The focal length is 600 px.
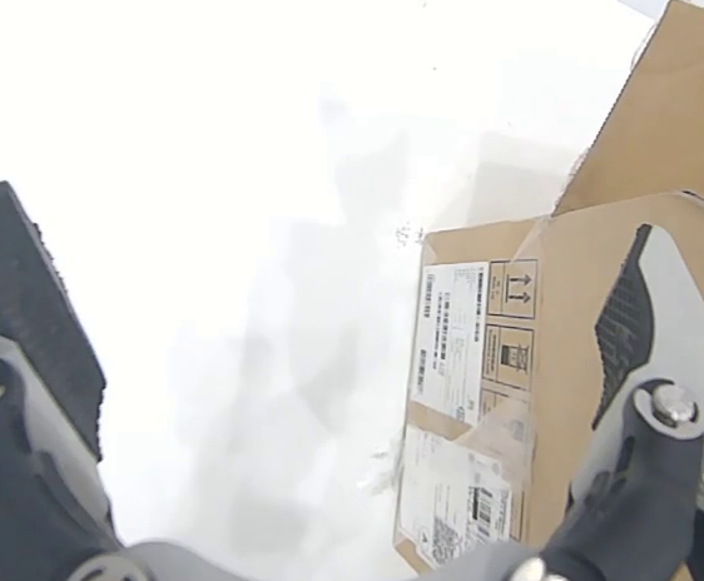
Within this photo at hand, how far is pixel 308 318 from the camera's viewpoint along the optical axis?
443 millimetres

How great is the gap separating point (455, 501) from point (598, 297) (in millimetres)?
164

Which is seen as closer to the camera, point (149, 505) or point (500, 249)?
point (500, 249)

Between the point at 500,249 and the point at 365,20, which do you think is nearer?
the point at 500,249

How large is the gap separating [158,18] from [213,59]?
4.8 centimetres

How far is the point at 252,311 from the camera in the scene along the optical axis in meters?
0.429

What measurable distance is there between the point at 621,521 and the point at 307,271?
1.223 feet

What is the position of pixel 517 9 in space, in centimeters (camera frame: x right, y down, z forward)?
(14.8, -24.8, 50.3)

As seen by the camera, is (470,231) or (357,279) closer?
(470,231)

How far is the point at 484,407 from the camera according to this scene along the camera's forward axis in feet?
1.162

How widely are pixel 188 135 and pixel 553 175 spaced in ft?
1.016

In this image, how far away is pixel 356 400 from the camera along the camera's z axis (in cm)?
45.5

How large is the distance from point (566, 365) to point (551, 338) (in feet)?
0.056

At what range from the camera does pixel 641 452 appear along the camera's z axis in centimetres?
8.7

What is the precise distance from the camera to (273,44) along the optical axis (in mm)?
429

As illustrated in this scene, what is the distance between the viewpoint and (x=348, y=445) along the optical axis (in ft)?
1.487

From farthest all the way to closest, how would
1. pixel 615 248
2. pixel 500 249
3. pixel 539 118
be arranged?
1. pixel 539 118
2. pixel 500 249
3. pixel 615 248

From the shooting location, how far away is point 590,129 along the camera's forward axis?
20.88 inches

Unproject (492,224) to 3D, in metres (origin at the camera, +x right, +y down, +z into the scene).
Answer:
(0.087, -0.041, 0.370)

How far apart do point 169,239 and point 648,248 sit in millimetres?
346

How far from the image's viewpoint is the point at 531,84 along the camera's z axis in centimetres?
50.8

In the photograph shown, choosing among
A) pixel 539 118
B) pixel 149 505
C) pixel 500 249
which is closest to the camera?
pixel 500 249

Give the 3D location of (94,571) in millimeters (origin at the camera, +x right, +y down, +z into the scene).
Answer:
(-28, 30, 67)
